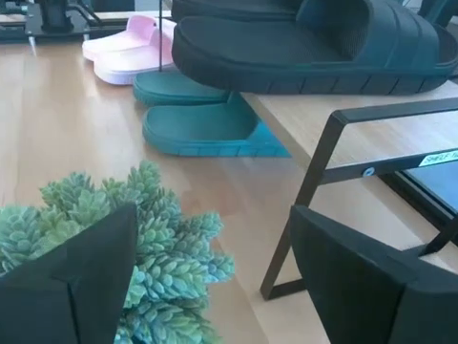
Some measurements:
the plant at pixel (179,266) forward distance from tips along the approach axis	2.5 centimeters
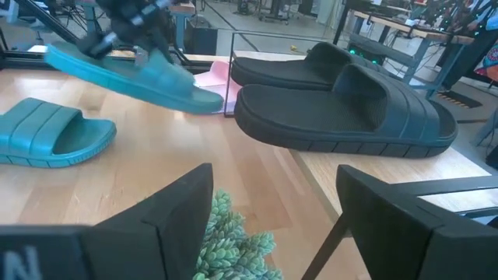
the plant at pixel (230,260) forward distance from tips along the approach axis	3.1 centimeters
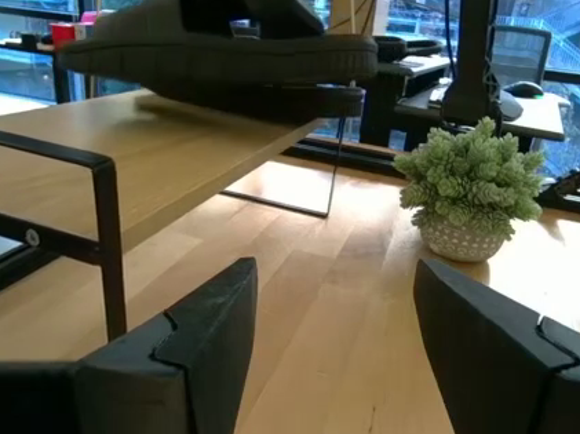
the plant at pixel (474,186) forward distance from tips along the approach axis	32.2 centimeters
